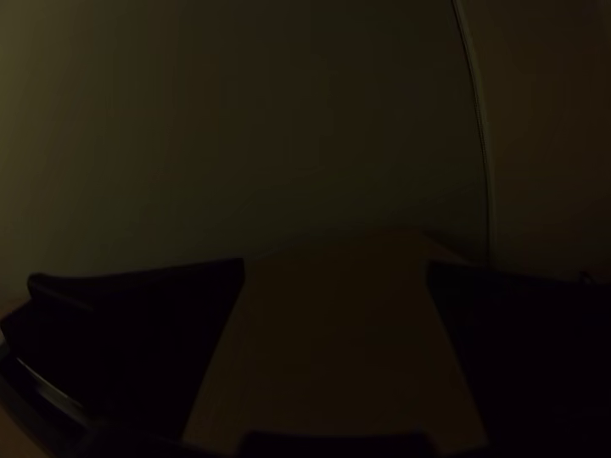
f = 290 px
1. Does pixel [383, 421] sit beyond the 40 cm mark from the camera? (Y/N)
N
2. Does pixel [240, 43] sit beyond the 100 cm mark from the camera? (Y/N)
N
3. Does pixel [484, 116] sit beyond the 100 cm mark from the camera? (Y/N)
N
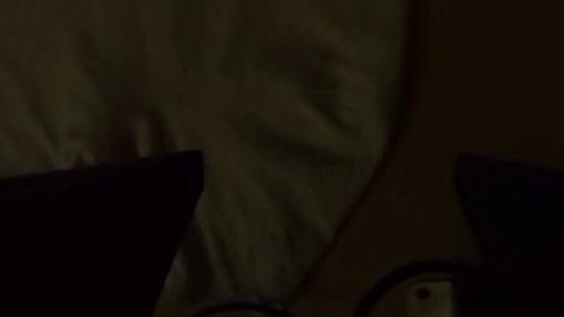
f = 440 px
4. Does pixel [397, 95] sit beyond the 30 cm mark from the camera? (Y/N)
N
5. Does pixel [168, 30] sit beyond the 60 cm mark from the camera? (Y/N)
N
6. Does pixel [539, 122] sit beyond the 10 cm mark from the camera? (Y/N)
Y
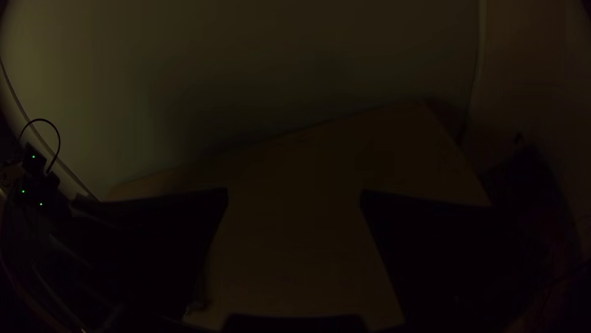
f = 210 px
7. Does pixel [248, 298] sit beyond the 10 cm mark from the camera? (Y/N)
Y
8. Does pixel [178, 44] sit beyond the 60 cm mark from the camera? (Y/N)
N
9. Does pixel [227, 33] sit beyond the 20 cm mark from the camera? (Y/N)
Y
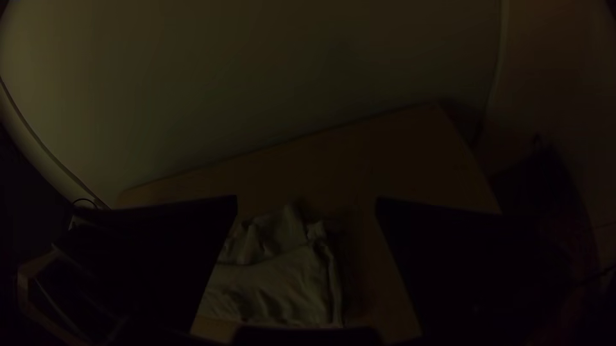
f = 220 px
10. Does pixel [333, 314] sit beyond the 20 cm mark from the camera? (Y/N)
Y
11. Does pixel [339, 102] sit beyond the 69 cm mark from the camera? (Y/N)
N
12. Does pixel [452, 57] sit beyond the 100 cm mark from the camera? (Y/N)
N
